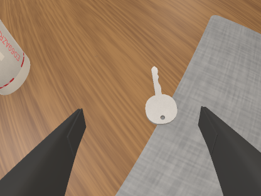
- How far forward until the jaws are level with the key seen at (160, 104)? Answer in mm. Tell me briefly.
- Looks like 32 millimetres.
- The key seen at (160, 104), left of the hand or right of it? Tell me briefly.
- From what I can see, right.
